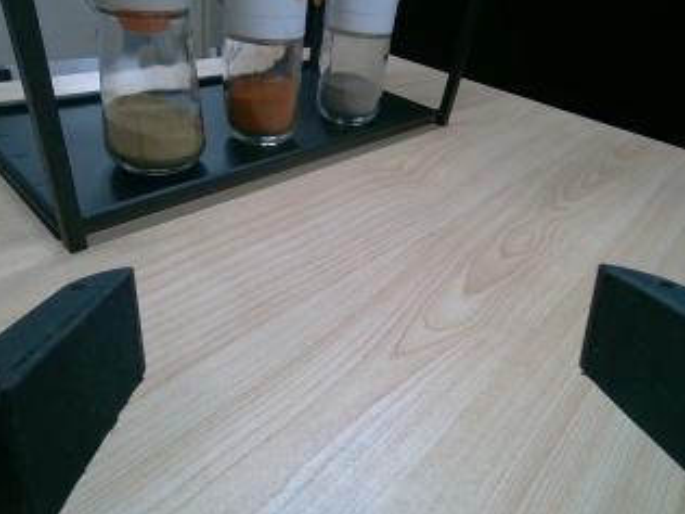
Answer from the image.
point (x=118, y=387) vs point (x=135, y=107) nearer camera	point (x=118, y=387)
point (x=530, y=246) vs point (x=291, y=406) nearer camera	point (x=291, y=406)
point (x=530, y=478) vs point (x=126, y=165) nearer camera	point (x=530, y=478)
